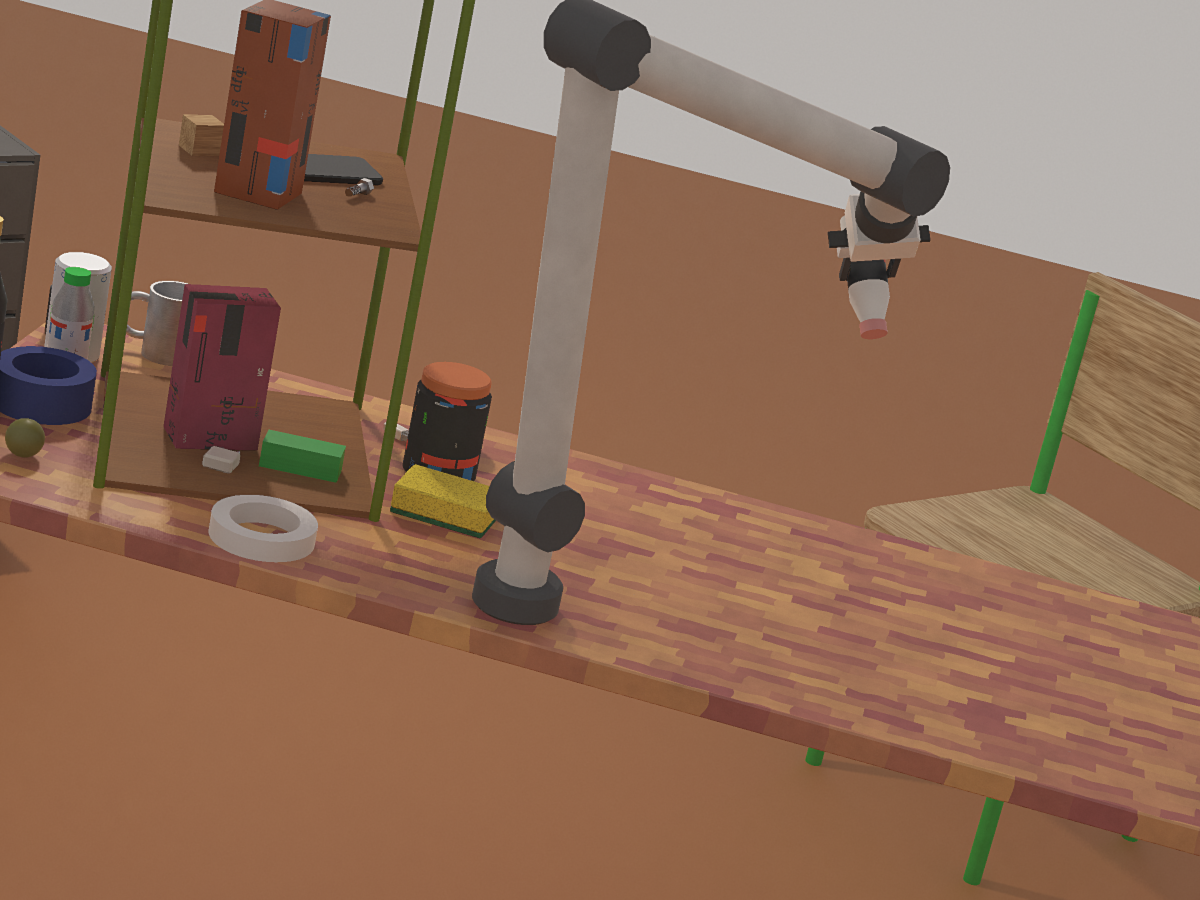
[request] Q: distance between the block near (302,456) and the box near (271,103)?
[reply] They're about 1.4 feet apart.
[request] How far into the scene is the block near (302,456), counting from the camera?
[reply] About 9.9 feet from the camera.
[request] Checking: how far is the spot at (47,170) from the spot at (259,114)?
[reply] Just about 12.5 feet.
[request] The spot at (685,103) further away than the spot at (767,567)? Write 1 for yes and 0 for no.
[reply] 0
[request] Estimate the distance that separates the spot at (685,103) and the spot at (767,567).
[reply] Somewhere around 2.2 feet.
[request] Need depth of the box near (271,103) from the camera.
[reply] About 9.3 feet from the camera.
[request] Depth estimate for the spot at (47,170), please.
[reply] Somewhere near 21.4 feet.
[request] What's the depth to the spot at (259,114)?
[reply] Somewhere near 9.3 feet.
